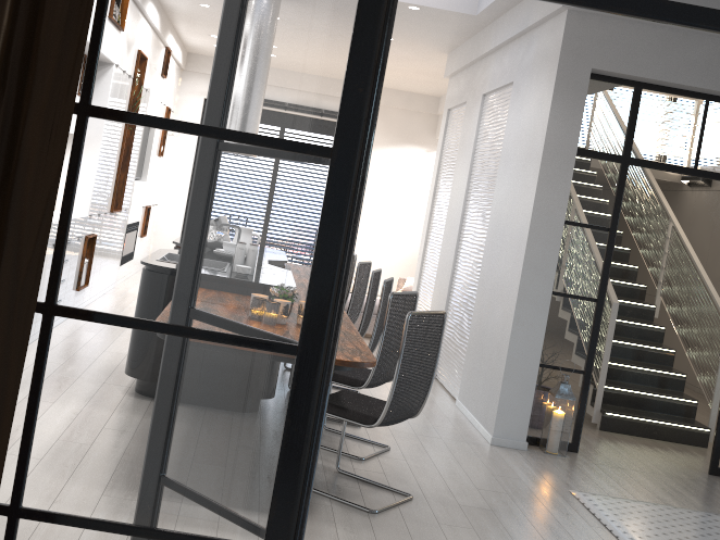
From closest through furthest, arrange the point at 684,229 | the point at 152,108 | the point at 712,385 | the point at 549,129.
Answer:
the point at 152,108 < the point at 549,129 < the point at 712,385 < the point at 684,229

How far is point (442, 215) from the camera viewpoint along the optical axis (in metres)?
10.2

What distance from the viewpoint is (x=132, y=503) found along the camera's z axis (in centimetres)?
248

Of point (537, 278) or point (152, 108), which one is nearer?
point (152, 108)

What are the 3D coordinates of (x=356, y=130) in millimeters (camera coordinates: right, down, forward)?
(-10, -354, 2441)

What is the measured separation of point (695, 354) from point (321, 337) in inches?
276

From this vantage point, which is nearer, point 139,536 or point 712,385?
point 139,536

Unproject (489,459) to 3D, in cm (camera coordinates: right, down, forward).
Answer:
(84, 123, 646)

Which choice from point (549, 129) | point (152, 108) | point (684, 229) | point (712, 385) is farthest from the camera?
point (684, 229)

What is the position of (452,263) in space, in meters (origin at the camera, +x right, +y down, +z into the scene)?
(0.87, -0.07, 9.13)

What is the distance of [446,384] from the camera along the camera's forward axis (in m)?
8.69

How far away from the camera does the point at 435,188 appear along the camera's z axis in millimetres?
10773

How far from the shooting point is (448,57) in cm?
1086

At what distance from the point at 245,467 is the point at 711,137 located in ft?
18.2

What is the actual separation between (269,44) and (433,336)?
9.57ft

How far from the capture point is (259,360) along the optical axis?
2478 mm

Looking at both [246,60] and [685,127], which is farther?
[685,127]

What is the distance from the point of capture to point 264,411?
249cm

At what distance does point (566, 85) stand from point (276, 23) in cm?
467

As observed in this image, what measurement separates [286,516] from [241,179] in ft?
2.85

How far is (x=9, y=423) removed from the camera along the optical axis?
200cm

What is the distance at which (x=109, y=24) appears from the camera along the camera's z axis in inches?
93.2

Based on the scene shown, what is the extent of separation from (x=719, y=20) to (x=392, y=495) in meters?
3.37
